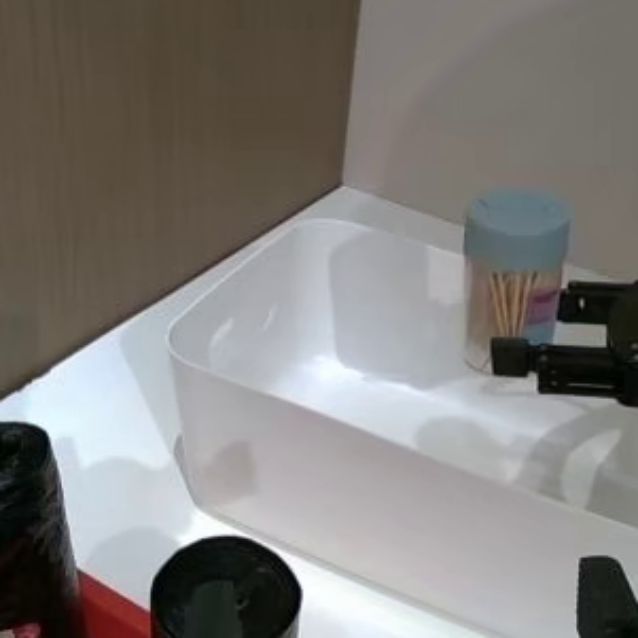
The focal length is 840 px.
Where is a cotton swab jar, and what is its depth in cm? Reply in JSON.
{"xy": [514, 227], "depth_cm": 38.9}
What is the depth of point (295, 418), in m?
0.416
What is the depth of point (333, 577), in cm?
46.9
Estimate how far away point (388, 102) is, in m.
0.824
